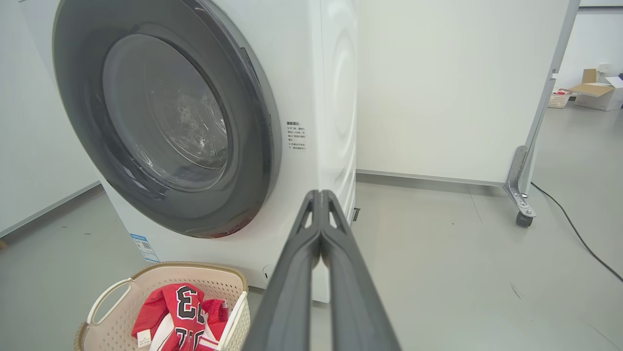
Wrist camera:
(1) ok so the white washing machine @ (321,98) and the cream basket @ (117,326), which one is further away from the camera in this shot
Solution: The cream basket
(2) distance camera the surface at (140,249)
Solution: 74.3 cm
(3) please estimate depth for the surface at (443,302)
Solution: 60.3 cm
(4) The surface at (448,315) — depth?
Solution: 56.9 cm
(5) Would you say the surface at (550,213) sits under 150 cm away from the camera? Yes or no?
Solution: Yes
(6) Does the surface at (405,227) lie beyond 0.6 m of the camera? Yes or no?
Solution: Yes
